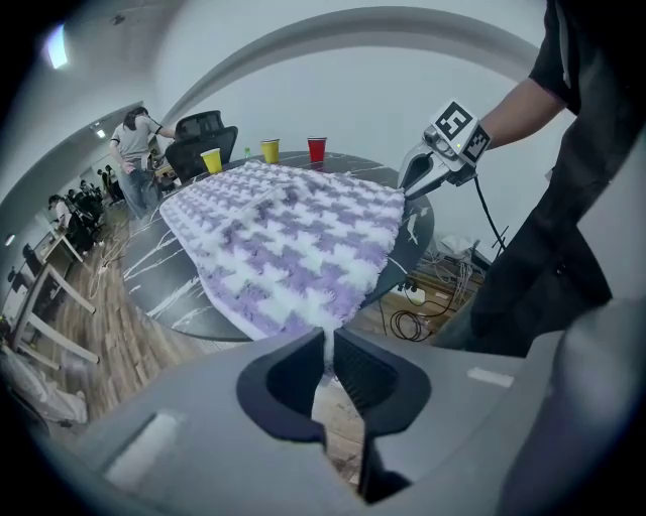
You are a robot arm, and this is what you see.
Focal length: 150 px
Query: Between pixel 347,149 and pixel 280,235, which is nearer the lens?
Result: pixel 280,235
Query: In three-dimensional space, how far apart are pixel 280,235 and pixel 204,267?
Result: 10.0 cm
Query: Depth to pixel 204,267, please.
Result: 15.2 cm
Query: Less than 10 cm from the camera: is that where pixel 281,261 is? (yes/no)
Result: no
